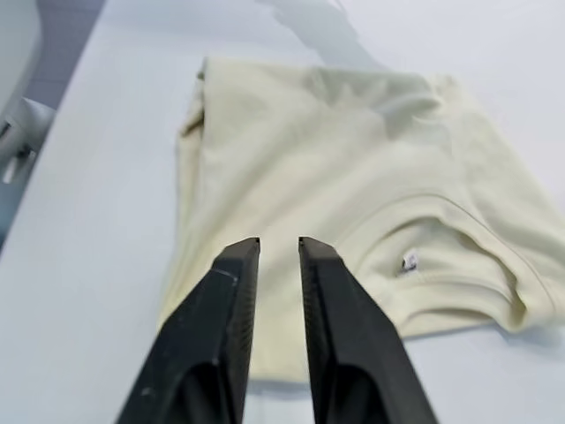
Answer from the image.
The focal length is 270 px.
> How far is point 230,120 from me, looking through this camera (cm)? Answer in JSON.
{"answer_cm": 19.6}
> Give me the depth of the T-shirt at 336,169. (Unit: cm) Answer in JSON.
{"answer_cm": 20.1}
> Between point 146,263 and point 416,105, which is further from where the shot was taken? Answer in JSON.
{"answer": "point 416,105"}
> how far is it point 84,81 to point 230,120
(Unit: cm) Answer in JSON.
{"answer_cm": 11.1}
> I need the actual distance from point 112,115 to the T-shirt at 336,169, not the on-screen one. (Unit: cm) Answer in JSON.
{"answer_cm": 16.4}
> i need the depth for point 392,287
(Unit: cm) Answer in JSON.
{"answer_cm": 17.4}
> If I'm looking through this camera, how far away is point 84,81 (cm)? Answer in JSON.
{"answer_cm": 19.6}
